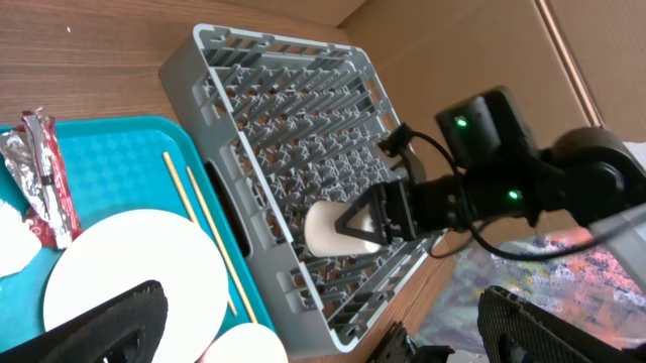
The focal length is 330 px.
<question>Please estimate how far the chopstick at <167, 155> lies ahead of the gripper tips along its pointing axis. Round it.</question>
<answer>Around 35 cm forward.</answer>
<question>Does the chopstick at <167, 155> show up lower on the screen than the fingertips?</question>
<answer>No.</answer>
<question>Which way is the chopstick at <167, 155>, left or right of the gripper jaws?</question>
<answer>The answer is left.</answer>
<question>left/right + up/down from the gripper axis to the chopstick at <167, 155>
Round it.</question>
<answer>It's 22 cm left and 9 cm down in the gripper's frame.</answer>
